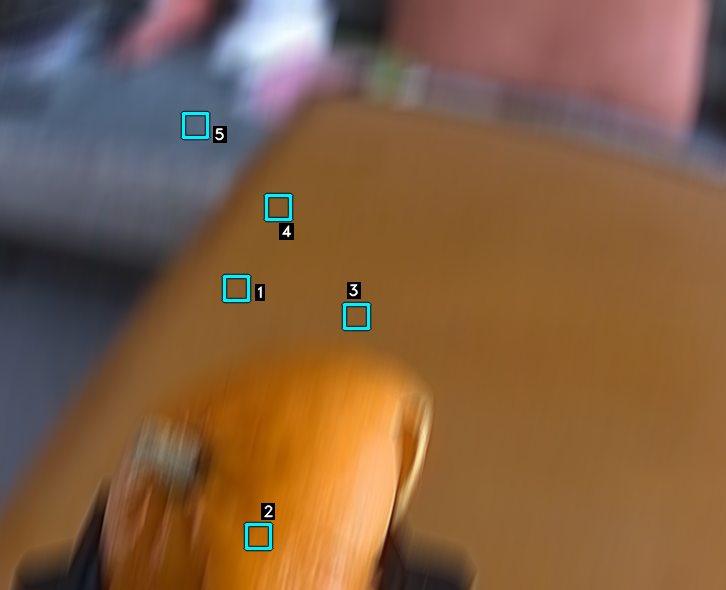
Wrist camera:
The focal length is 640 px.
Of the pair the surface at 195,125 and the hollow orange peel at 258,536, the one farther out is the surface at 195,125.
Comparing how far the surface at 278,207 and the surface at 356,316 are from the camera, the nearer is the surface at 356,316.
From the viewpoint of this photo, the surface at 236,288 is 0.323 meters away.
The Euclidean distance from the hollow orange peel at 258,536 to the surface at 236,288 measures 0.252 meters.
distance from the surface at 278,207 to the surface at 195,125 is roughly 0.623 meters
